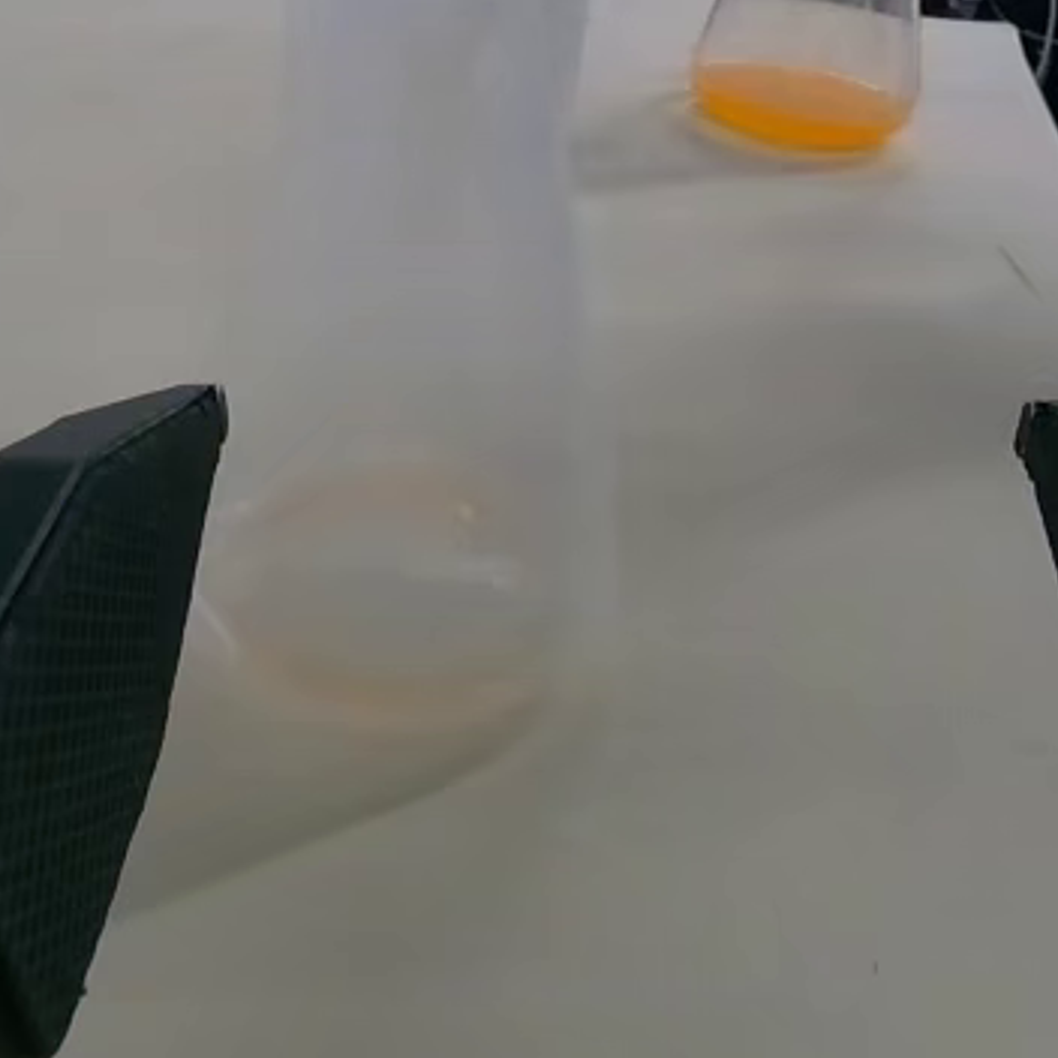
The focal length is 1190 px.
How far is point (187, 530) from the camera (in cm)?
9.2
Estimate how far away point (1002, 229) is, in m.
0.431
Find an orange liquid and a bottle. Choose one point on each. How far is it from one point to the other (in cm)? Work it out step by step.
Orange liquid: at (804, 112), depth ≈ 45.3 cm
Bottle: at (813, 46), depth ≈ 44.0 cm
Offset in the image plane ≈ 2.2 cm
Depth offset = 45.3 - 44.0 = 1.3 cm
Straight-line distance = √(offset in the image plane² + depth offset²) = √(2.2² + 1.3²) = 2.6 cm
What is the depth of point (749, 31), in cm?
44.7
